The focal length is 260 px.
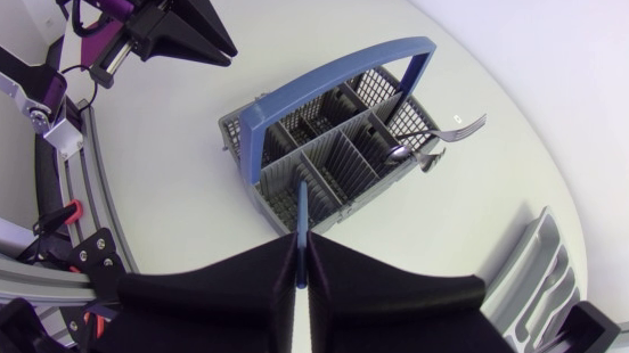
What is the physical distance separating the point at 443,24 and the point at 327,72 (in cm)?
68.1

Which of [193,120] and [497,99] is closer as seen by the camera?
[193,120]

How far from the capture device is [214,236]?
0.324 meters

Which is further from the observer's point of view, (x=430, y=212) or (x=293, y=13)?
(x=293, y=13)

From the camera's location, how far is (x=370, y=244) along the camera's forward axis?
0.348 metres

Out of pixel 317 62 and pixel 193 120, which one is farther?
pixel 317 62

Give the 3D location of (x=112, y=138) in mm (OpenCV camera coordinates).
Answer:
(-354, -65, 350)

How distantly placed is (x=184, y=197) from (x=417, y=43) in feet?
1.143

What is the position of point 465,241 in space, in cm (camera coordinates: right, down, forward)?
(25.0, 10.9, 36.8)

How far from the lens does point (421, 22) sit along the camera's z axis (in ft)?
1.922

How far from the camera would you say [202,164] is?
358 millimetres

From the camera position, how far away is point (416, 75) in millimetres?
265

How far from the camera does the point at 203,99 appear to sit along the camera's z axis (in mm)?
399

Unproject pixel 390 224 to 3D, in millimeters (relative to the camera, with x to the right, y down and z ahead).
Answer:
(110, 71, 362)

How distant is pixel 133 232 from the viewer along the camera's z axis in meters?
0.304

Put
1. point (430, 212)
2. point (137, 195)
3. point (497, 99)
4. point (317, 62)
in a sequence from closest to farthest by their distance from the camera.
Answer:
point (137, 195), point (430, 212), point (317, 62), point (497, 99)

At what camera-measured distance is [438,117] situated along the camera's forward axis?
0.454m

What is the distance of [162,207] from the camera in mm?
325

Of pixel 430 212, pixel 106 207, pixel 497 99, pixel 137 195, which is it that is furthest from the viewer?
pixel 497 99

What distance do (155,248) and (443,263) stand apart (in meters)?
0.425

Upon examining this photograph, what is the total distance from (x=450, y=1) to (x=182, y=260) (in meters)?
0.853

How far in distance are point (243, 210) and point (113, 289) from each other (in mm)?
206

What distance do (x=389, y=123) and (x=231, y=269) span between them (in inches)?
13.14
